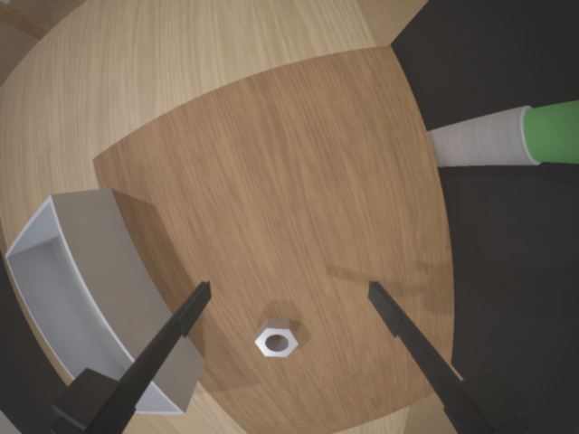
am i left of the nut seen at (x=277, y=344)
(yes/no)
No

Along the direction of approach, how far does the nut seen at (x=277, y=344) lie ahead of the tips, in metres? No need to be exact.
0.10 m

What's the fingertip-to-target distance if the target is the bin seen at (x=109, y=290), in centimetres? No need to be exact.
16 cm

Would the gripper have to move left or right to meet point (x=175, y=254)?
Left

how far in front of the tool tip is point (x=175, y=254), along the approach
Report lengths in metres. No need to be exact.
0.10 m

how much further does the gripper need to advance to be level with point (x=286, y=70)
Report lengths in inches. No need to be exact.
4 in

